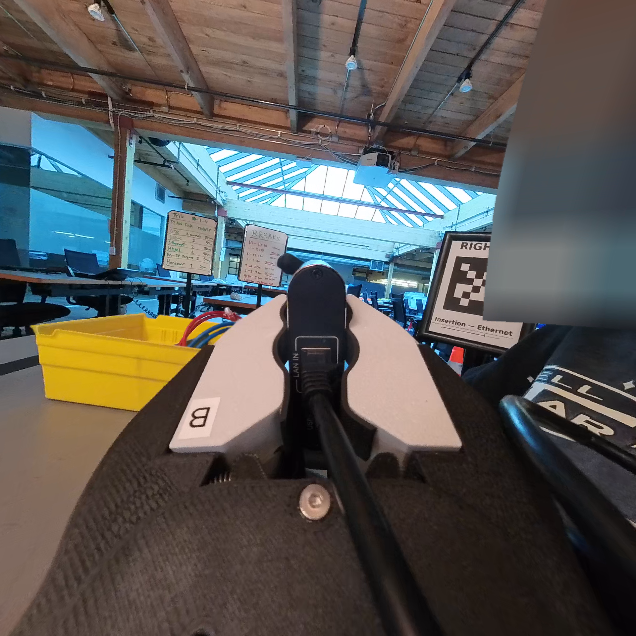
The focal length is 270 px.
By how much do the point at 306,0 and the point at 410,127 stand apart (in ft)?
5.753

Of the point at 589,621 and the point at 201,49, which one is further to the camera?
the point at 201,49

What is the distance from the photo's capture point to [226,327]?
1.495 feet

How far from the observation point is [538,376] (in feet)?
0.867

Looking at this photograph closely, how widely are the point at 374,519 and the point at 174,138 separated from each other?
527.7 centimetres

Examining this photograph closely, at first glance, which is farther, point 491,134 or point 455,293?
point 491,134

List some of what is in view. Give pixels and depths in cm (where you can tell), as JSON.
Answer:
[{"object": "small black switch", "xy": [316, 292], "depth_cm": 9.8}, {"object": "framed sign", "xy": [471, 292], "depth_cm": 69.4}, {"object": "bin", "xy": [103, 361], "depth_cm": 35.4}, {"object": "black cord", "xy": [344, 454]}, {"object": "grey table", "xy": [34, 465], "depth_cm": 24.9}]

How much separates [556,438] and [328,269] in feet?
0.718

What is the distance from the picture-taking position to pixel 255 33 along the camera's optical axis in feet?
9.187

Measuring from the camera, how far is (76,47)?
298.8 centimetres

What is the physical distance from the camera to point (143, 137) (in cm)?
452.7

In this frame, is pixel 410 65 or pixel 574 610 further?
pixel 410 65

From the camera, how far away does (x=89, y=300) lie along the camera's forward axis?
10.191ft

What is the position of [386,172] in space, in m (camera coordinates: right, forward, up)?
(0.930, 3.628, 1.975)

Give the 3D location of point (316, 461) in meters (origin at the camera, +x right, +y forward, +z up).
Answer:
(-0.001, 0.105, -0.056)

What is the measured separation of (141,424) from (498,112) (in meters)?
4.453

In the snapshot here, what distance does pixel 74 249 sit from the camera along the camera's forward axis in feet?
15.510

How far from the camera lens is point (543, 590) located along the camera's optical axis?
0.131ft
